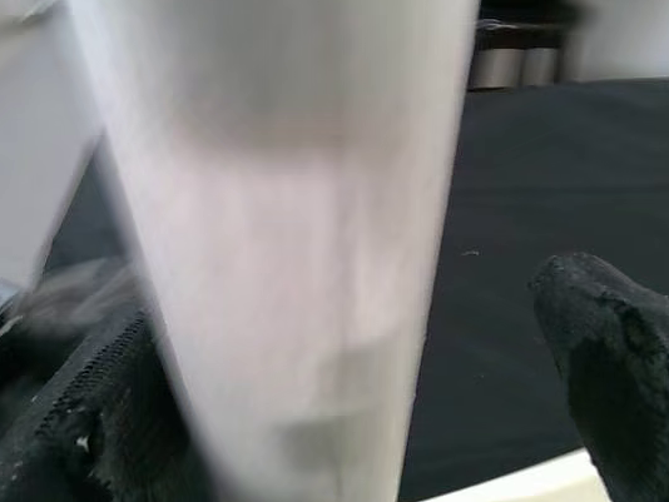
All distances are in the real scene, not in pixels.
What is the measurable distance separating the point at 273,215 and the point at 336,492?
0.142 feet

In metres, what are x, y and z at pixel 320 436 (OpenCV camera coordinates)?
(-0.002, 0.023, 0.065)

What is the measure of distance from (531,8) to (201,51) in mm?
969

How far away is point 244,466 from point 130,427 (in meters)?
0.016

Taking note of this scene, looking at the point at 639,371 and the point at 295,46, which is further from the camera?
the point at 639,371

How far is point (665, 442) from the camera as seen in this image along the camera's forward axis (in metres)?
0.065

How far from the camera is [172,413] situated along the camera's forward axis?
0.073m

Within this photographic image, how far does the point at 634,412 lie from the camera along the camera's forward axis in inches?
2.72

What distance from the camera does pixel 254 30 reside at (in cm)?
4.2

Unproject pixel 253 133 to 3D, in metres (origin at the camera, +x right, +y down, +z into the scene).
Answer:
(-0.008, -0.011, 0.047)

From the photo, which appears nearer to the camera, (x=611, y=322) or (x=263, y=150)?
(x=263, y=150)

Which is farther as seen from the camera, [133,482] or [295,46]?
[133,482]

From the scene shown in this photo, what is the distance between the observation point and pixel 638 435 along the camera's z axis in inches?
2.72

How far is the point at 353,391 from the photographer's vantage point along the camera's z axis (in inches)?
2.46

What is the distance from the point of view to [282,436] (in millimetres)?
66

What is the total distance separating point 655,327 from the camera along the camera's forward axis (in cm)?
6.8

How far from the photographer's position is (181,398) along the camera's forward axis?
2.83 inches

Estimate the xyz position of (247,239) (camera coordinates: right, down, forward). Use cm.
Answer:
(-0.9, -0.1, 5.2)

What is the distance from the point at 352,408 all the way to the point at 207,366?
0.019 m

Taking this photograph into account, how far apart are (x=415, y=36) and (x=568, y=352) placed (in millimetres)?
62

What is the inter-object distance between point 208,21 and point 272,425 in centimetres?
4.7
